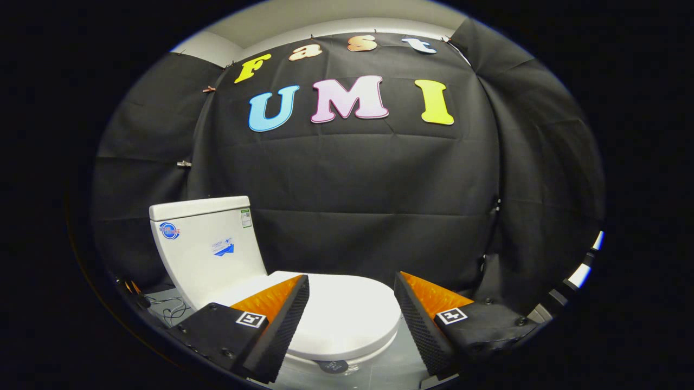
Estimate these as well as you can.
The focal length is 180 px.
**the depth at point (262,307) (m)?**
Roughly 0.072 metres from the viewpoint.

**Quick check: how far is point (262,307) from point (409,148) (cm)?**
It comes to 74.0 centimetres.

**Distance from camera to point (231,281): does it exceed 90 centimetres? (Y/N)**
N.

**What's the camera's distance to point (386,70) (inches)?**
Approximately 24.7 inches.

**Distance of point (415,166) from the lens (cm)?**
68.7 centimetres, roughly.

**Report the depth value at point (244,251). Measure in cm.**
Estimated at 48.0 centimetres.

